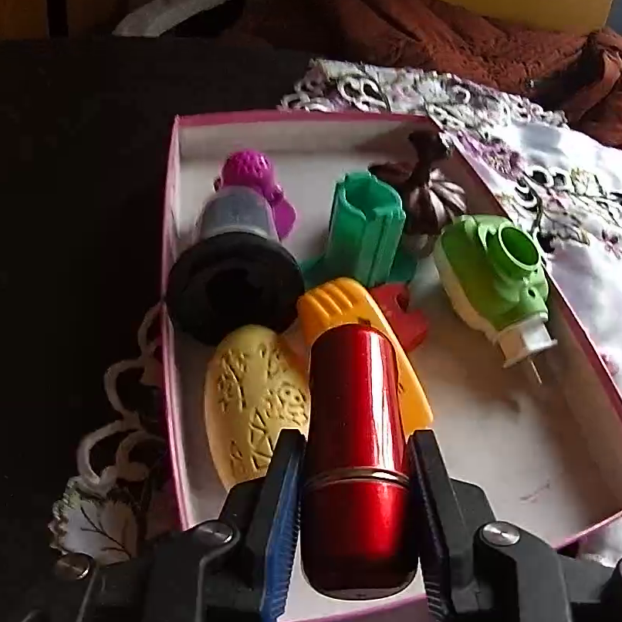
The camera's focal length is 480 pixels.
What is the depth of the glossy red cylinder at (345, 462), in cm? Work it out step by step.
Real span ≈ 2.2 cm
Edge pixels: (305, 466), (406, 457)
Span in the image = √((406 - 305)² + (466 - 457)²) = 101 px
Depth = focal length × real span / span in the image = 480 × 2.2 / 101 = 10.5 cm
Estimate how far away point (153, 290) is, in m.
0.229
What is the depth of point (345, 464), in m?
0.096
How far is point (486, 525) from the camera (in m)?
0.079
